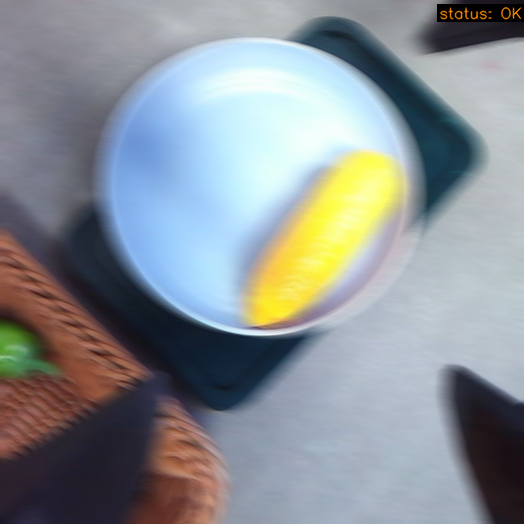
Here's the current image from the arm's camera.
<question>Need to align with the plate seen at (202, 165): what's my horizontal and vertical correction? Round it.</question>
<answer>7 cm left / 1 cm up</answer>
